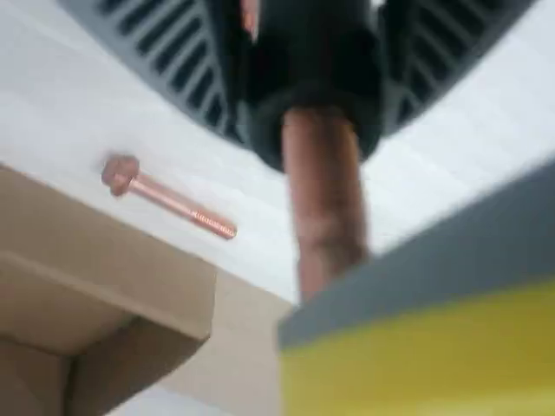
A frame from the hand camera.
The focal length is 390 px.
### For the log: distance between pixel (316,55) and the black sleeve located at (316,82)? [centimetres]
0.9cm.

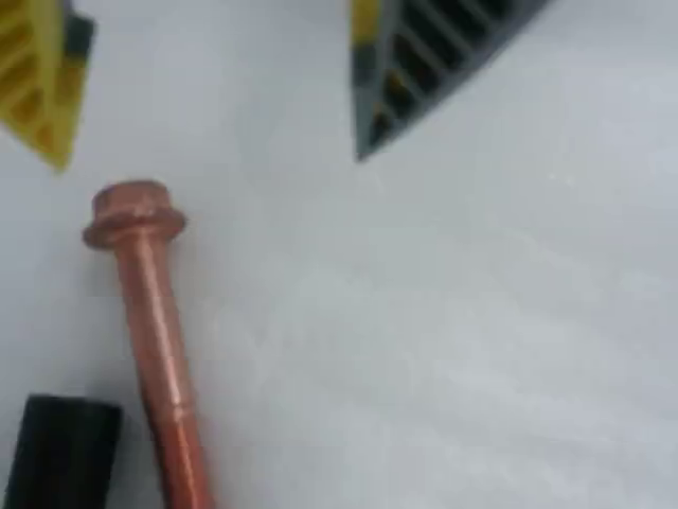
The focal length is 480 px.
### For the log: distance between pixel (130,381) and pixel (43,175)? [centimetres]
9.5cm.

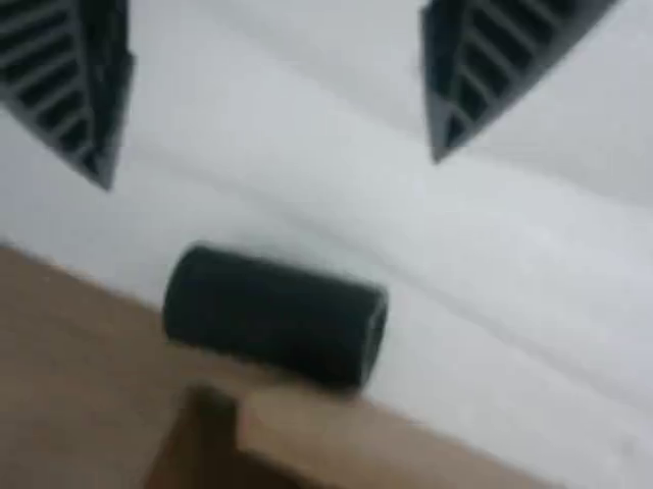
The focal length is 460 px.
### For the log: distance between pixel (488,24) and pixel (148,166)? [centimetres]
14.0cm.

